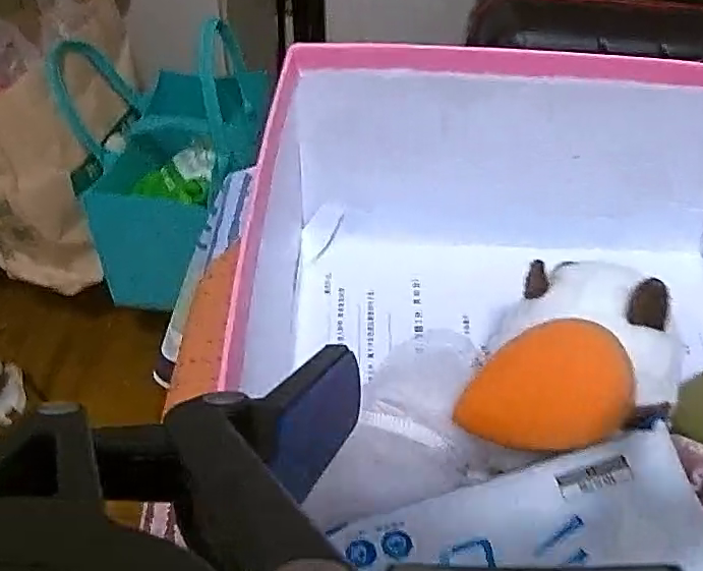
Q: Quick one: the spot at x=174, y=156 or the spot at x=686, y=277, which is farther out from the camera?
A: The spot at x=174, y=156 is deeper.
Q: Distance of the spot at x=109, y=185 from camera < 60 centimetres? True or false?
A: False.
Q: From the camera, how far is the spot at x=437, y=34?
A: I'd estimate 99.8 centimetres.
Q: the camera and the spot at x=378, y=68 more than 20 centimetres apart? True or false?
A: True.
